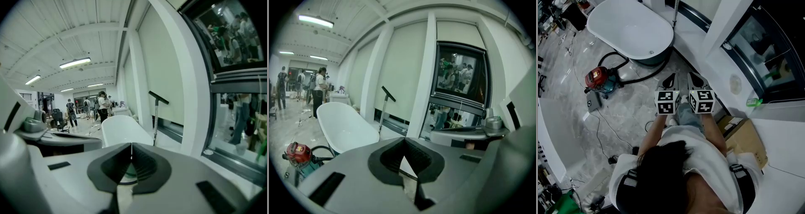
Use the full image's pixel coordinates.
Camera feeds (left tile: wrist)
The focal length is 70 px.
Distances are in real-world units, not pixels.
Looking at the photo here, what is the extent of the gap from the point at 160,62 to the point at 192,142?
912mm

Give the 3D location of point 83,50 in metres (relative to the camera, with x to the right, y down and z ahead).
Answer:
(-1.680, -1.894, 1.619)

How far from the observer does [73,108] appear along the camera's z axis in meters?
3.220

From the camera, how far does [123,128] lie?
5.008 ft

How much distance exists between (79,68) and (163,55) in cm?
359.0

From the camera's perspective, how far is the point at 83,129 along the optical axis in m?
2.662

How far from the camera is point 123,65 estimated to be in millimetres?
2778

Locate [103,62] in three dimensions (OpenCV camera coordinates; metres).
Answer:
(-1.353, -2.050, 2.696)

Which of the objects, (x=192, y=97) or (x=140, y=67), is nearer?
(x=192, y=97)

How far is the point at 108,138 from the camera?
0.980 m

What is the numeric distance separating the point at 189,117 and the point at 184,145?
207 mm

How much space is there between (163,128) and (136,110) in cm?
109.2

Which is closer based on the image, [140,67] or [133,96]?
[140,67]

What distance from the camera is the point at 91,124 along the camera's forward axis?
3.325 metres

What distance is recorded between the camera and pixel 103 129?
1.112 metres

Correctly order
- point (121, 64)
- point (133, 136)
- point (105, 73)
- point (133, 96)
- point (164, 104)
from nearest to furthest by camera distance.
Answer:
point (164, 104)
point (133, 136)
point (133, 96)
point (121, 64)
point (105, 73)

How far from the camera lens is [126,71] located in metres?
2.533
